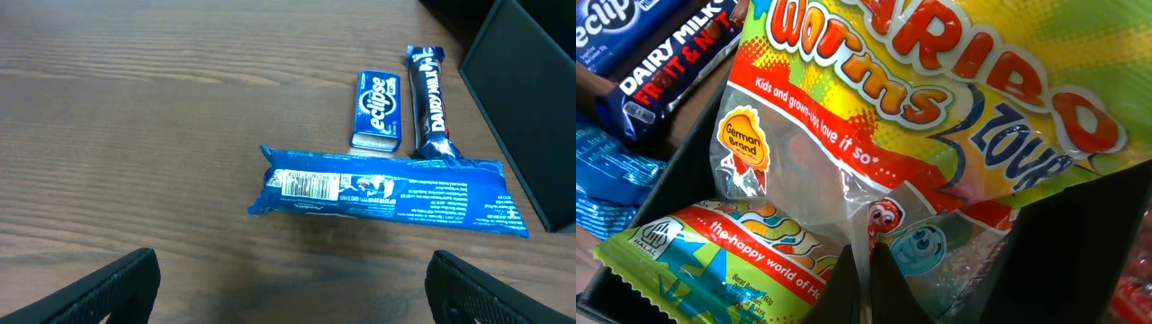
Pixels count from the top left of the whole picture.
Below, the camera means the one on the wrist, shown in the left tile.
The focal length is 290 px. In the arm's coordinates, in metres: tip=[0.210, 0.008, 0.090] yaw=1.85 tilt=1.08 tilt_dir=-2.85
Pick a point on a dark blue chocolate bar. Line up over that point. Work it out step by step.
Dark blue chocolate bar: at (430, 102)
Where the gripper would land: (290, 315)
Offset right in the image ≈ 0.114 m
Offset up in the image ≈ 0.152 m
Image right, in the arm's axes = (cos(yaw), sin(yaw)) = (cos(1.85), sin(1.85)) = (-0.276, 0.961)
Image up, in the arm's axes = (-sin(yaw), cos(yaw)) = (-0.961, -0.276)
Move = offset right × image right + offset up × image up = 0.114 × (-0.276, 0.961) + 0.152 × (-0.961, -0.276) = (-0.178, 0.068) m
Goal = tip + move = (0.210, 0.008) + (-0.178, 0.068) = (0.032, 0.076) m
Length of the move = √((-0.178)² + 0.068²) = 0.191 m
Lined up before the move (within 0.02 m)? 0.191 ≥ 0.02, so no
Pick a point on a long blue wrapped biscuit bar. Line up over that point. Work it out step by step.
Long blue wrapped biscuit bar: at (387, 194)
Where the gripper would land: (290, 315)
Offset right in the image ≈ 0.061 m
Offset up in the image ≈ 0.063 m
Image right, in the arm's axes = (cos(yaw), sin(yaw)) = (cos(1.85), sin(1.85)) = (-0.276, 0.961)
Image up, in the arm's axes = (-sin(yaw), cos(yaw)) = (-0.961, -0.276)
Move = offset right × image right + offset up × image up = 0.061 × (-0.276, 0.961) + 0.063 × (-0.961, -0.276) = (-0.077, 0.041) m
Goal = tip + move = (0.210, 0.008) + (-0.077, 0.041) = (0.133, 0.049) m
Length of the move = √((-0.077)² + 0.041²) = 0.087 m
Lined up before the move (within 0.02 m)? 0.087 ≥ 0.02, so no
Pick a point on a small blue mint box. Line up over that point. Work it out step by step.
Small blue mint box: at (377, 110)
Where the gripper would land: (290, 315)
Offset right in the image ≈ 0.073 m
Offset up in the image ≈ 0.151 m
Image right, in the arm's axes = (cos(yaw), sin(yaw)) = (cos(1.85), sin(1.85)) = (-0.276, 0.961)
Image up, in the arm's axes = (-sin(yaw), cos(yaw)) = (-0.961, -0.276)
Move = offset right × image right + offset up × image up = 0.073 × (-0.276, 0.961) + 0.151 × (-0.961, -0.276) = (-0.165, 0.028) m
Goal = tip + move = (0.210, 0.008) + (-0.165, 0.028) = (0.045, 0.036) m
Length of the move = √((-0.165)² + 0.028²) = 0.167 m
Lined up before the move (within 0.02 m)? 0.167 ≥ 0.02, so no
